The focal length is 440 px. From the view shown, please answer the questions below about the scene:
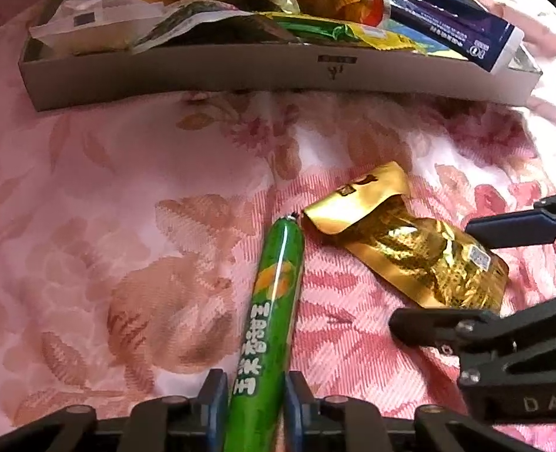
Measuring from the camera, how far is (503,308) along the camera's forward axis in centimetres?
20.6

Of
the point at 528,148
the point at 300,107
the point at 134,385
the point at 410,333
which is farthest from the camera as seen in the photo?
the point at 528,148

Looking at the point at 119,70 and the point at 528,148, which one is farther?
the point at 528,148

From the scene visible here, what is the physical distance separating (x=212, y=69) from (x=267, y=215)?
97 mm

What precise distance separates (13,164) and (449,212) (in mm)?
241

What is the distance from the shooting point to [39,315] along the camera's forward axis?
155mm

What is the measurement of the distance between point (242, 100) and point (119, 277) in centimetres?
13.5

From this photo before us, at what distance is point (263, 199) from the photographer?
212 millimetres

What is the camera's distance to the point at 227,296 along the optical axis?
0.576 ft

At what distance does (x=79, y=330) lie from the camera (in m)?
0.155

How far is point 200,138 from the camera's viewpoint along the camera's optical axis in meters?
0.230

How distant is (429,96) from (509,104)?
0.066 metres

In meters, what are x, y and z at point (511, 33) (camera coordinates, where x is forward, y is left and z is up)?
(0.243, -0.156, 0.134)

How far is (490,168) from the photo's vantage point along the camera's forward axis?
0.885ft

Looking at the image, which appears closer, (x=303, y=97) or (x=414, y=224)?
(x=414, y=224)

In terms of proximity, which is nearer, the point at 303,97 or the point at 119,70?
the point at 119,70

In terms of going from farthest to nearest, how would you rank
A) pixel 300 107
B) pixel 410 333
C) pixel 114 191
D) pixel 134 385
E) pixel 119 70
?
pixel 300 107, pixel 119 70, pixel 114 191, pixel 410 333, pixel 134 385

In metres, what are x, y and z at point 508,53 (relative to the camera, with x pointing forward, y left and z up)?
(0.243, -0.151, 0.117)

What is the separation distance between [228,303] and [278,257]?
1.10 inches

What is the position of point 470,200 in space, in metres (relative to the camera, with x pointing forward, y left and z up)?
(0.247, -0.116, 0.018)

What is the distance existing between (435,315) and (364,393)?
0.043 m

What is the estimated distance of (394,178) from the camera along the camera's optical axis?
216 mm

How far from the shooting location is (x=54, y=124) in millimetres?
217
